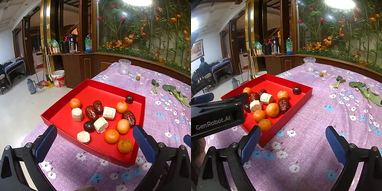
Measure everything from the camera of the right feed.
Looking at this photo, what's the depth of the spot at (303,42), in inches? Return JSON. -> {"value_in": 53.0}
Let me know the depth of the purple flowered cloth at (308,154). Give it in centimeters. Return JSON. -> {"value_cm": 14.1}
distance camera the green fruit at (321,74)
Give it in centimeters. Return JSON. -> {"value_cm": 45.7}
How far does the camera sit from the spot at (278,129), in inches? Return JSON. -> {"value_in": 7.5}
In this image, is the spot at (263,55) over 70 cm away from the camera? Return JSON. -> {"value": true}
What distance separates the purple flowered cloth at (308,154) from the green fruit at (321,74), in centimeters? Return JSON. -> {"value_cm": 41.6}
